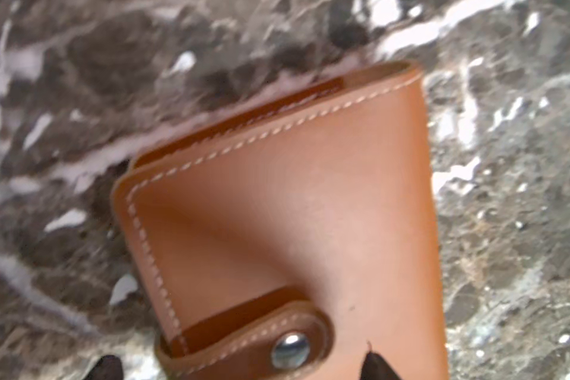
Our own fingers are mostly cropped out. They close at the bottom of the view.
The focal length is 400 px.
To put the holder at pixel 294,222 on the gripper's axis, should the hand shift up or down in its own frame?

Up.

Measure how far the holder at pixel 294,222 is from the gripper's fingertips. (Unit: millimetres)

~37 millimetres.

